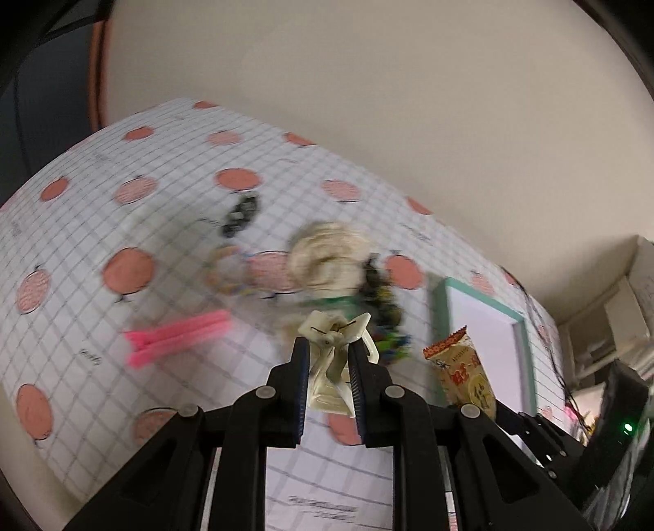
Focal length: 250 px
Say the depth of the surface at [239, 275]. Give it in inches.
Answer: About 10.4 inches
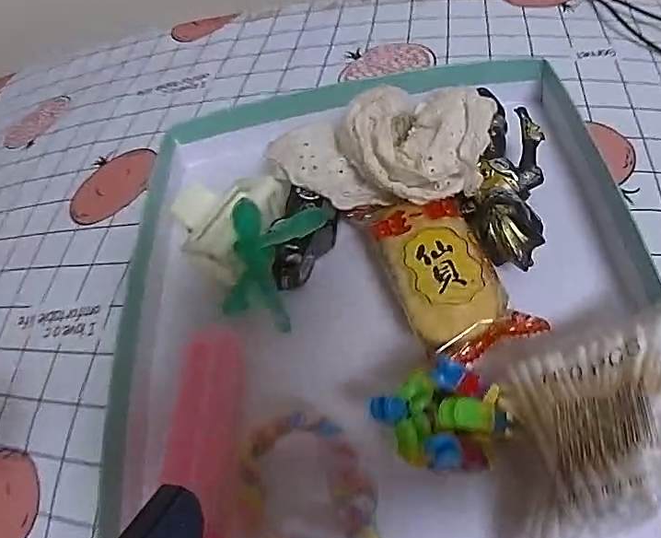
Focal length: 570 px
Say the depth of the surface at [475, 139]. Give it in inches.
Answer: About 9.4 inches
